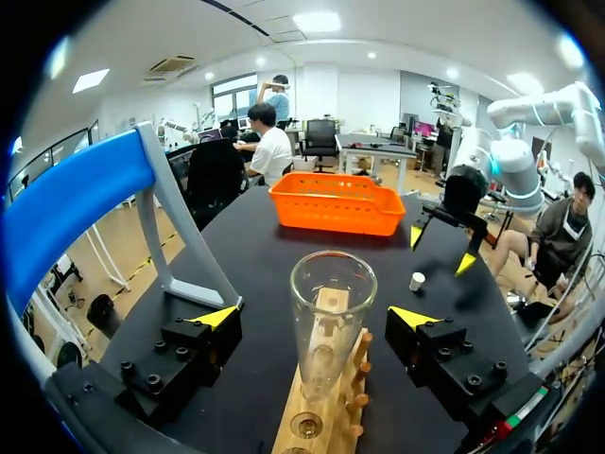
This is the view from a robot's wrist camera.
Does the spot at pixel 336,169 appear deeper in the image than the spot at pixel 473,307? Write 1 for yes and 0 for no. 1
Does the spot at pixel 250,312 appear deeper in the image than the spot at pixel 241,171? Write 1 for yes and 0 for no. 0
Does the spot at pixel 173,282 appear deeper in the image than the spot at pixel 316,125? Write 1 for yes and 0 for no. 0
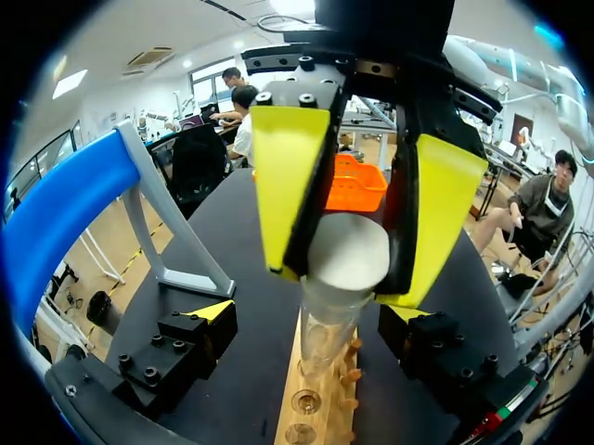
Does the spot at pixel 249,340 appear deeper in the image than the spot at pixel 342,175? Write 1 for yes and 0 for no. 0
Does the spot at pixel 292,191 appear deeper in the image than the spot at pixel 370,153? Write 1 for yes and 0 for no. 0
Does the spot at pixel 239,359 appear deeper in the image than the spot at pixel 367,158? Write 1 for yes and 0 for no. 0
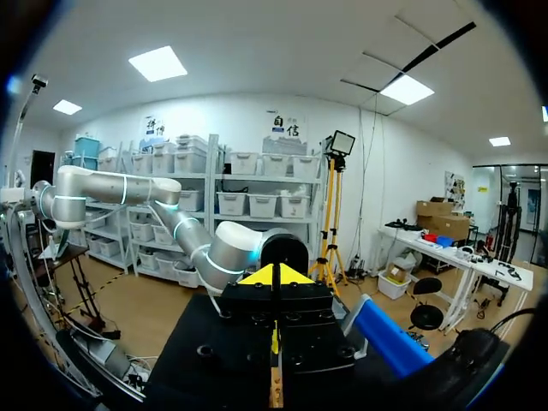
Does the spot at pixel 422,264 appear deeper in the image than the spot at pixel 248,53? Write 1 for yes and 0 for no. 1
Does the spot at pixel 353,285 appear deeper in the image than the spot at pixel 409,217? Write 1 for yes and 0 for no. 0
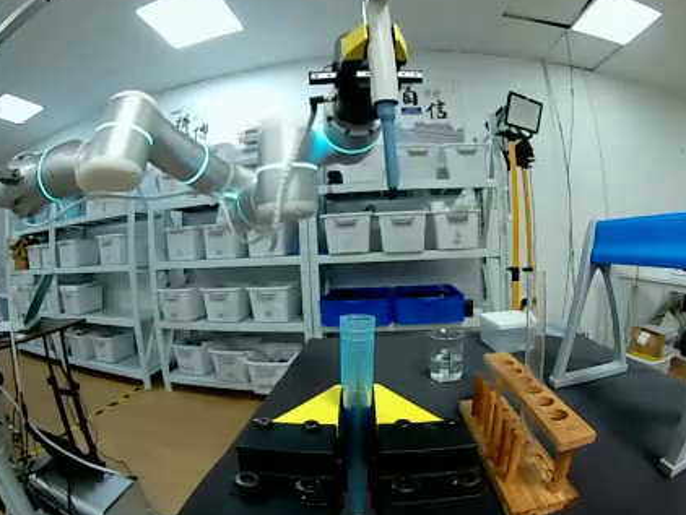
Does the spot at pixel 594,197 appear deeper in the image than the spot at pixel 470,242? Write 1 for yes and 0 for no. 1
